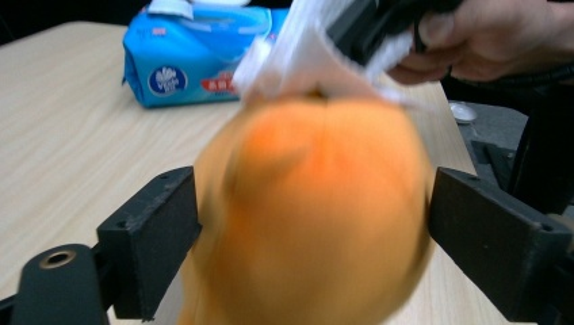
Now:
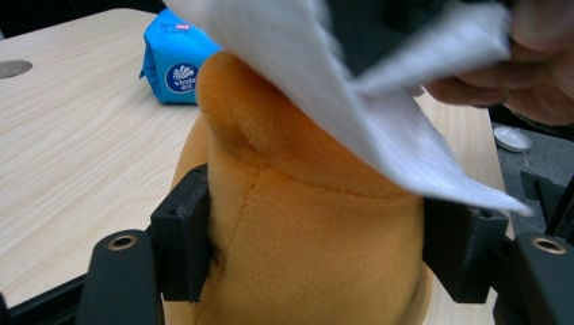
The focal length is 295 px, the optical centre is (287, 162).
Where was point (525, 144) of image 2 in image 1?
[471, 115]
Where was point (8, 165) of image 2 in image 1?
[4, 183]
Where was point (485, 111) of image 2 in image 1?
[438, 82]
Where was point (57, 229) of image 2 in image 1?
[75, 232]
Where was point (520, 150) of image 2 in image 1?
[468, 122]
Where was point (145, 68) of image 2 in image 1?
[127, 75]
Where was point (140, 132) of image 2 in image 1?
[131, 136]
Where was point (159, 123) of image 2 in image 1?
[148, 126]
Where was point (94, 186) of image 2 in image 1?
[100, 189]
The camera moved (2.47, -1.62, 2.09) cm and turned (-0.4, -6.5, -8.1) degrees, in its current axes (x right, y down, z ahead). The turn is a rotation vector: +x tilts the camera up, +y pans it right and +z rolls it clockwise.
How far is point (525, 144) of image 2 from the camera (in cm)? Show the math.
Match in image 1: (471, 115)
Lens distortion: small
With the camera's turn undone = (471, 115) rotated by (0.4, 6.5, 8.1) degrees = (527, 140)
Parallax in y = 140 - 144 = -4 px, too small to triangulate
Depth ≈ 136.6 cm
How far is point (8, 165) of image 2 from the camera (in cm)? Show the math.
Match in image 1: (4, 183)
Lens distortion: small
With the camera's turn undone = (4, 183) rotated by (0.4, 6.5, 8.1) degrees = (62, 145)
Parallax in x = 62 - 8 = 54 px
Pixels from centre = 62 - 287 = -225 px
Depth = (focal length * move right - pixels from centre * move ahead) / parallax = (295 * 2.47 - (-225) * 2.09) / 54 = (728.65 - (-470.25)) / 54 = 1198.9 / 54 = 22.2 cm
